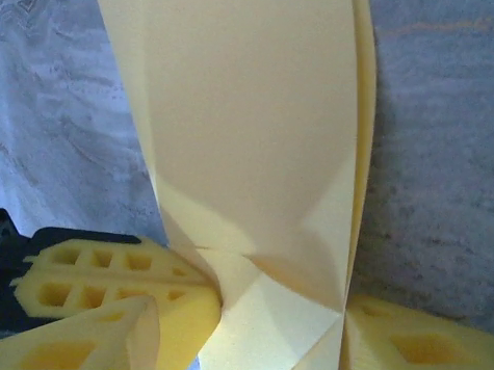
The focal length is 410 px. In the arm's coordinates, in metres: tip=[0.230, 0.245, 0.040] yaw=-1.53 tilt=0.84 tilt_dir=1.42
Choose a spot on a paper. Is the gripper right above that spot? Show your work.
Paper: pixel (238, 23)
Where the gripper would land: (308, 272)
Offset right in the picture ≈ -0.023 m
Offset up in the picture ≈ 0.064 m
Picture right, in the arm's axes = (cos(yaw), sin(yaw)) = (cos(-1.53), sin(-1.53)) = (0.041, -0.999)
Picture up, in the arm's axes = (-sin(yaw), cos(yaw)) = (0.999, 0.041)
Move = offset right × picture right + offset up × picture up = -0.023 × (0.041, -0.999) + 0.064 × (0.999, 0.041) = (0.063, 0.026) m
New position = tip + move = (0.230, 0.245) + (0.063, 0.026) = (0.293, 0.271) m
Length of the move = √(0.063² + 0.026²) = 0.068 m
Lined up (within 0.02 m)? 0.068 ≥ 0.02, so no
